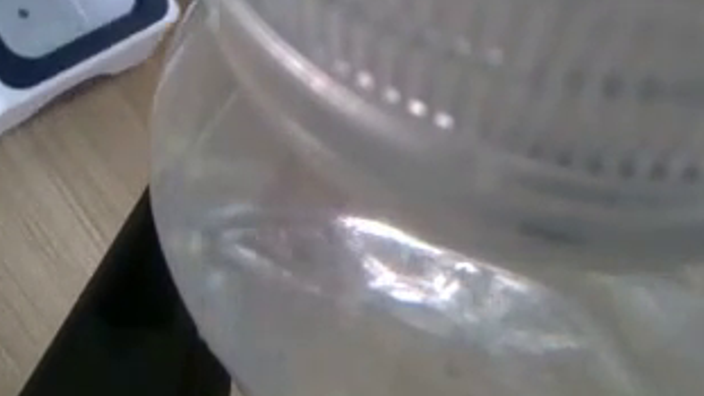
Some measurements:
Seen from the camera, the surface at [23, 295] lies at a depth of 378mm.
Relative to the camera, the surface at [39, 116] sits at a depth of 400mm.
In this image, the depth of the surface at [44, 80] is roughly 341mm.
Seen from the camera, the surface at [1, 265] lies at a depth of 375mm.
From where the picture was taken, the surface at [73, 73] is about 349mm away.
